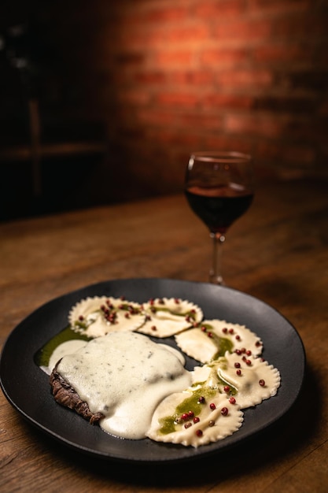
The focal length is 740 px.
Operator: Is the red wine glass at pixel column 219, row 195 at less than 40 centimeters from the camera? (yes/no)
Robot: no
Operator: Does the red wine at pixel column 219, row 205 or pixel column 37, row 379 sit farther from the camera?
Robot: the red wine at pixel column 219, row 205
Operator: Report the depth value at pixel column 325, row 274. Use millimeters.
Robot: roughly 1016 millimeters
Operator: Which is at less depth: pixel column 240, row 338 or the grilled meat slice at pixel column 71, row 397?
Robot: the grilled meat slice at pixel column 71, row 397
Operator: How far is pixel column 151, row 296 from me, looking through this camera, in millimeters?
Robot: roughly 874 millimeters
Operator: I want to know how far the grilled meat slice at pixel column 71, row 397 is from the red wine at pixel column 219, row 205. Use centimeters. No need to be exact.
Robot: roughly 33 centimeters
